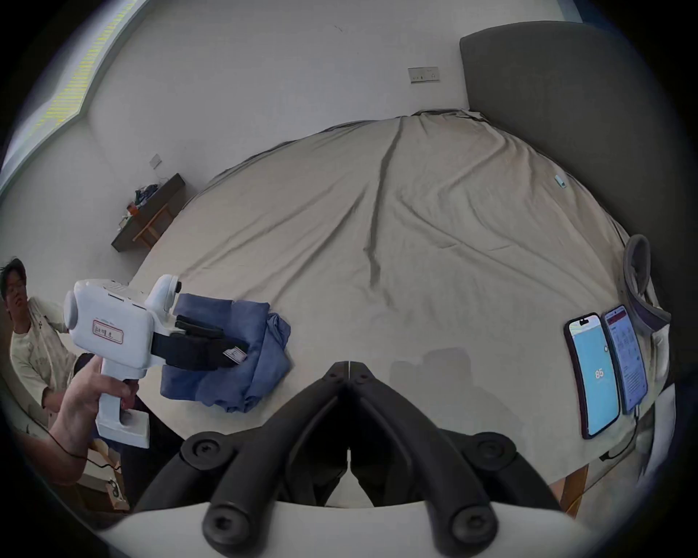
the spot at pixel (x=334, y=242) depth estimate:
37.1 cm
the spot at pixel (x=228, y=283) camera depth:
39.2 cm
the spot at pixel (x=303, y=122) camera distance:
104.8 cm
the spot at pixel (x=380, y=290) compared to the spot at pixel (x=469, y=147), nearer:
the spot at pixel (x=380, y=290)
the spot at pixel (x=514, y=183) vs the spot at pixel (x=270, y=320) farther:
the spot at pixel (x=514, y=183)
spatial distance the spot at pixel (x=228, y=283) to the spot at pixel (x=270, y=320):
19.1 cm
